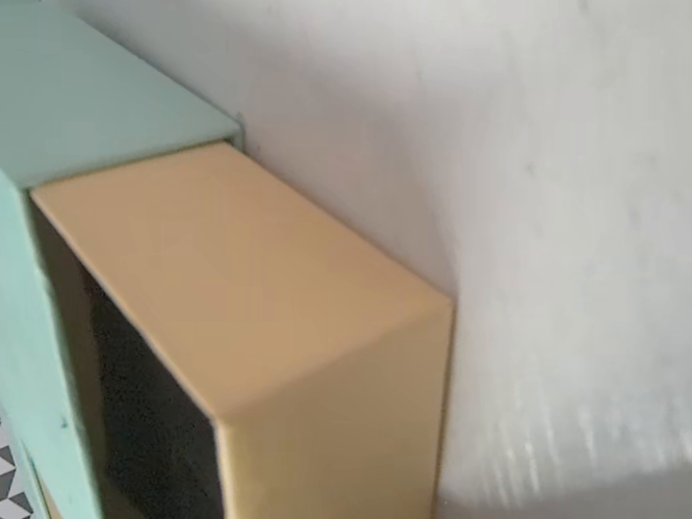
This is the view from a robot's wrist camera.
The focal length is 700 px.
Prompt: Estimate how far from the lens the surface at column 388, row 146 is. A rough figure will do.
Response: Around 82 millimetres.

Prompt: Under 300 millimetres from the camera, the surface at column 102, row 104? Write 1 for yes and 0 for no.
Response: 1

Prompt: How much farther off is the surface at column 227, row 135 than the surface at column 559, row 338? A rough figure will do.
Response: Around 42 millimetres.

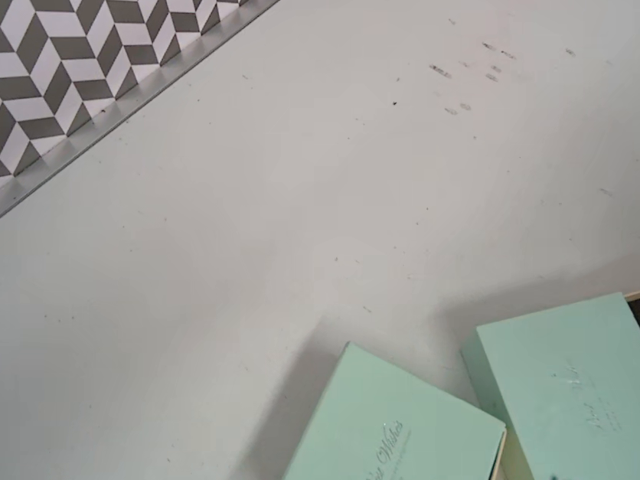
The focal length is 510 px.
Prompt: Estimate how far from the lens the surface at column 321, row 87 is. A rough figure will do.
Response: Around 429 millimetres.

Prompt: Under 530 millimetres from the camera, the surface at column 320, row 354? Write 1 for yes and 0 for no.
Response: 1

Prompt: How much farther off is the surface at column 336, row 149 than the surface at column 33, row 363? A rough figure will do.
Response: Around 81 millimetres.

